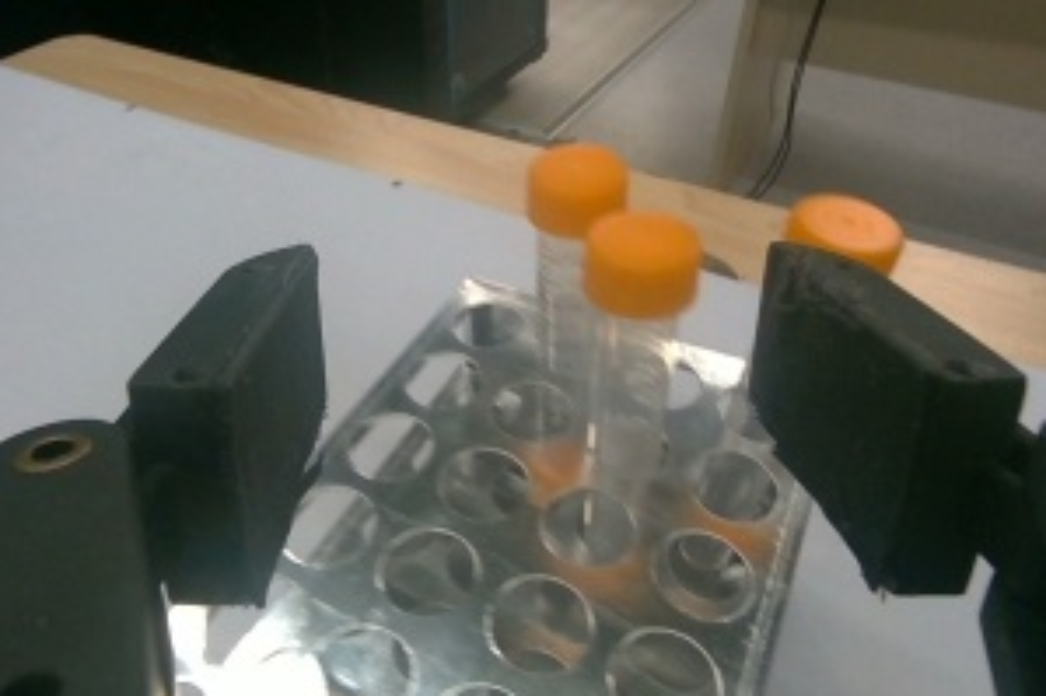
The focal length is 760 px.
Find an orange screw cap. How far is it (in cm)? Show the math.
Position in the image: (834, 222)
Edge pixels: (792, 208), (901, 246)
Size in pixels = √((901 − 792)² + (246 − 208)²) = 115 px
Real size ≈ 2.0 cm
Depth = focal length × real size ÷ size in pixels = 760 × 2.0 ÷ 115 = 13.2 cm
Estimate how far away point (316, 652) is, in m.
0.136
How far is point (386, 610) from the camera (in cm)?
14.2
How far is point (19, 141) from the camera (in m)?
0.438
